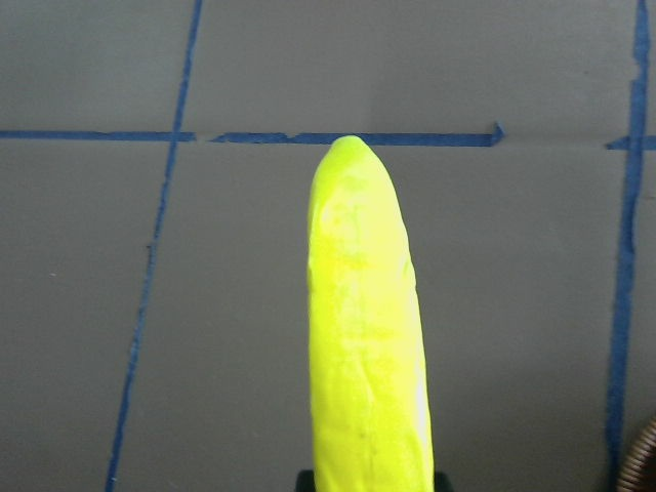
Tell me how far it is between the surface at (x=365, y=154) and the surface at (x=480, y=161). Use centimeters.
23.7
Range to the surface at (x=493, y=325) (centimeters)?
33.7
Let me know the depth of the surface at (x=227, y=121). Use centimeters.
45.4
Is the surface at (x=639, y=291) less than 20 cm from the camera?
no
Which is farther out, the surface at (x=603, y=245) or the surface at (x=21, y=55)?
surface at (x=21, y=55)
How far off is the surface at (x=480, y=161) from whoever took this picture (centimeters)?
35.8
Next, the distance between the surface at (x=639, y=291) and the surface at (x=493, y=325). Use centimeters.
9.4
